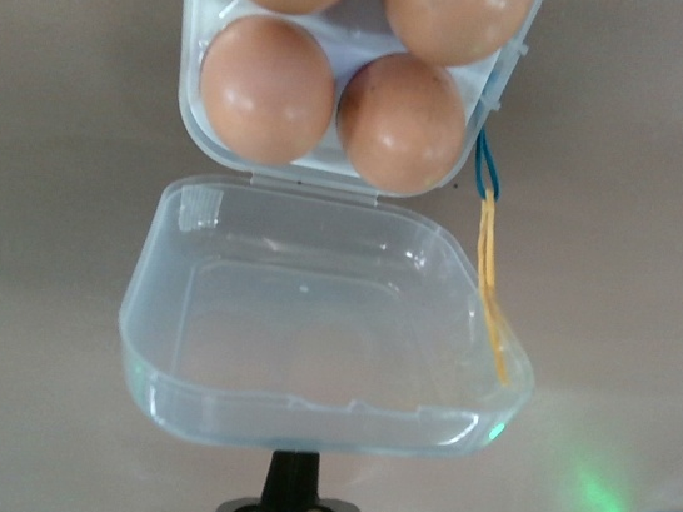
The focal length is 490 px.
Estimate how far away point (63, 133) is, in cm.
19.2
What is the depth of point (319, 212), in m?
0.180
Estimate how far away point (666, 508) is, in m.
0.541
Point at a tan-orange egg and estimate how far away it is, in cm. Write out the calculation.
Position in the image: (448, 28)
Opposite edges: (392, 28), (519, 28)
Apparent size = 519 - 392 = 127 px
Physical size ≈ 3.4 cm
Distance = focal length × physical size / apparent size = 490 × 3.4 / 127 = 13.1 cm
